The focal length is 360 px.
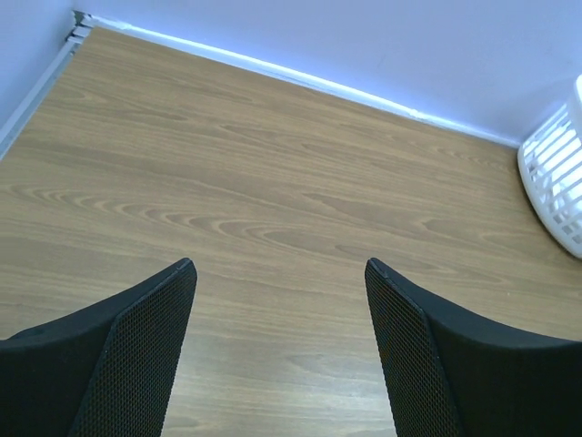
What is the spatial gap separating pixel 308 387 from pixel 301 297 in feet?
0.320

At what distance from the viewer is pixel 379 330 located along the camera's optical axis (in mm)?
129

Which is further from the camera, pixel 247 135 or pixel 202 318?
pixel 247 135

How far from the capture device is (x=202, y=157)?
0.482m

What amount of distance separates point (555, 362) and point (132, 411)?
96 millimetres

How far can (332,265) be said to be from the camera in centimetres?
45.2

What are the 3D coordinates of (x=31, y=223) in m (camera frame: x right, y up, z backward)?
(-0.279, -0.001, -0.375)

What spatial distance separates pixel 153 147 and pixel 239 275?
21.0 centimetres

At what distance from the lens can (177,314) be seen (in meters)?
0.128

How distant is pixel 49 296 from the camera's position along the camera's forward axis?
345mm

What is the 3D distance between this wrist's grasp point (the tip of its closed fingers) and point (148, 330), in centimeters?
6.0

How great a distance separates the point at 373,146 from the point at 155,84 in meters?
0.353

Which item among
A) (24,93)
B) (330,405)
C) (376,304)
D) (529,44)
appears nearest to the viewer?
(376,304)

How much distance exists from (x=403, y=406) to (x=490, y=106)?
717 millimetres

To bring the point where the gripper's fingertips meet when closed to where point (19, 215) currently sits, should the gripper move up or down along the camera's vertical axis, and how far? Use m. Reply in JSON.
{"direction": "up", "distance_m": 0.027}

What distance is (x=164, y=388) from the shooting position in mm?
114

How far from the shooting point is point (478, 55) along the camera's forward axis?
1.922ft

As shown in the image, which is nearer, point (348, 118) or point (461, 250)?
point (461, 250)

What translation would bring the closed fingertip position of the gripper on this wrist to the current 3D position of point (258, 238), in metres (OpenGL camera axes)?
(-0.037, 0.000, -0.294)

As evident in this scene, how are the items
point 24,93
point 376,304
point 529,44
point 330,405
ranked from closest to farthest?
point 376,304
point 330,405
point 24,93
point 529,44

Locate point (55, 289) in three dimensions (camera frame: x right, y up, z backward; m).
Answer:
(-0.235, -0.066, -0.349)

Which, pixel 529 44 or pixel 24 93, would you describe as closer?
pixel 24 93

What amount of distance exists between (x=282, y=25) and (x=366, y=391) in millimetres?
543

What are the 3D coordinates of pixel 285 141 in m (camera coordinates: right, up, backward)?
(-0.013, 0.123, -0.540)

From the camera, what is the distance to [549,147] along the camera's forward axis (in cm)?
60.5

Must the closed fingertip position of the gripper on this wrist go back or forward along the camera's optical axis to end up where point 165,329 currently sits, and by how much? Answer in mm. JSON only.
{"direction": "back", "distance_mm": 33}

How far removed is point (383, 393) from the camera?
1.270 ft
